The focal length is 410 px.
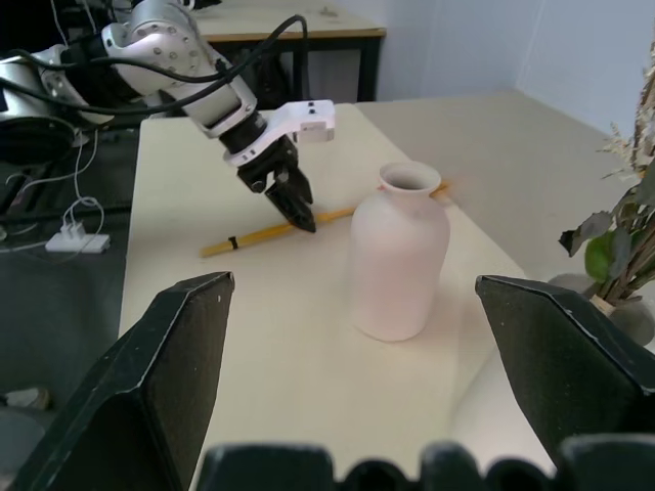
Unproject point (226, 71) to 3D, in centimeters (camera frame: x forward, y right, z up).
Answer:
(35.4, -8.4, 15.3)

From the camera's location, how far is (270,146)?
40.3 centimetres

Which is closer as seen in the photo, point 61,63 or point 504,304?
point 504,304

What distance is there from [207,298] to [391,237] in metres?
0.218

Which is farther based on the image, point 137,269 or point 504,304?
point 137,269

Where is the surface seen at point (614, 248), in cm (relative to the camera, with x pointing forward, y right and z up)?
(17.9, 13.1, -0.1)

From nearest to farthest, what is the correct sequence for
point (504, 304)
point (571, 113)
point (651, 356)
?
point (651, 356)
point (504, 304)
point (571, 113)

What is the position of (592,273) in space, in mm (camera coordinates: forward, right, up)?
(201, 136, -14)

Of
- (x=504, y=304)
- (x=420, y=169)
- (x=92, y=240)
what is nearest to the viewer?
(x=504, y=304)

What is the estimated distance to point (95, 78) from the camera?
33.5 centimetres

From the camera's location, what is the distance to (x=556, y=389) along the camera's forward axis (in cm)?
7.3

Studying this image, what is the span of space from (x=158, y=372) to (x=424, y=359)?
12.17 inches

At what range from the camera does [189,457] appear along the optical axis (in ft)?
0.231

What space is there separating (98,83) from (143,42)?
0.055 metres

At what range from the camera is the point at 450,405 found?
0.306m

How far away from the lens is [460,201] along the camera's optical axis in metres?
0.537

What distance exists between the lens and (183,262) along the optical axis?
41.7cm

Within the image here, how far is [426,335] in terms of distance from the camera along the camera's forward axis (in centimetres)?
35.8

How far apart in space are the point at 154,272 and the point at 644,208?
15.14 inches

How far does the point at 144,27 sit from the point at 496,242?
1.355 ft

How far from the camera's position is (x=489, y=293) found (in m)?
0.097

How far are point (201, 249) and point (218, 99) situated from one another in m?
0.157
